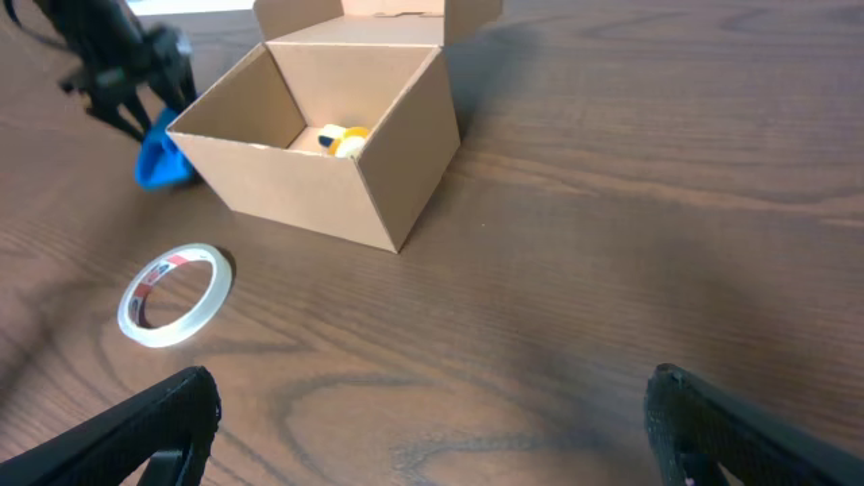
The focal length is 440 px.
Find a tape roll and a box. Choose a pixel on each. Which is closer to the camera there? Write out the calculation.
Tape roll: pixel (164, 336), depth ≈ 34.2 cm
Box: pixel (346, 68), depth ≈ 39.9 cm
Compare the depths: 34.2 < 39.9
Answer: tape roll
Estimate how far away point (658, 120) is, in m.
0.378
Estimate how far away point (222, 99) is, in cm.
38.7
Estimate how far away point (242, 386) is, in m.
0.305
